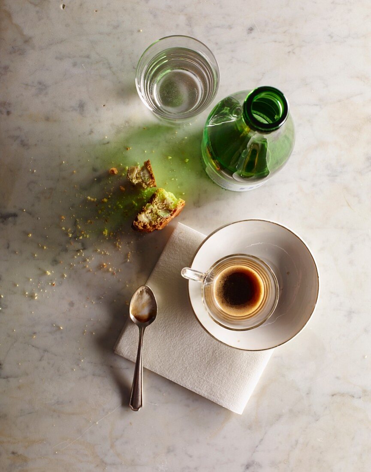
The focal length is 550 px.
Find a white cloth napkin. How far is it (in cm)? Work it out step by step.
Location: (189, 338)
Opposite edges: (155, 265), (239, 413)
Size in pixels = √((239 - 155)² + (413 - 265)²) = 170 px
Actual size ≈ 16.4 cm
Distance from the camera = focal length · actual size / size in pixels = 550 · 16.4 / 170 = 53.1 cm
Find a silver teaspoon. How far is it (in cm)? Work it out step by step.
Location: (142, 320)
Opposite edges: (135, 410), (145, 285)
Size in pixels = √((145 - 135)² + (410 - 285)²) = 125 px
Actual size ≈ 12.1 cm
Distance from the camera = focal length · actual size / size in pixels = 550 · 12.1 / 125 = 53.2 cm
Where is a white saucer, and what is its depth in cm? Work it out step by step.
Location: (285, 269)
Opposite edges: (242, 221), (282, 343)
Size in pixels = √((282 - 242)² + (343 - 221)²) = 128 px
Actual size ≈ 11.5 cm
Distance from the camera = focal length · actual size / size in pixels = 550 · 11.5 / 128 = 49.4 cm
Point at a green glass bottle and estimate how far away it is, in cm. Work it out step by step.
Location: (247, 138)
Opposite edges: (220, 185), (276, 89)
Size in pixels = √((276 - 220)² + (185 - 89)²) = 111 px
Actual size ≈ 9.4 cm
Distance from the camera = focal length · actual size / size in pixels = 550 · 9.4 / 111 = 46.6 cm
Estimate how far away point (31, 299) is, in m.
0.549
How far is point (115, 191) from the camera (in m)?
0.548
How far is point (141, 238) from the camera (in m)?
0.545
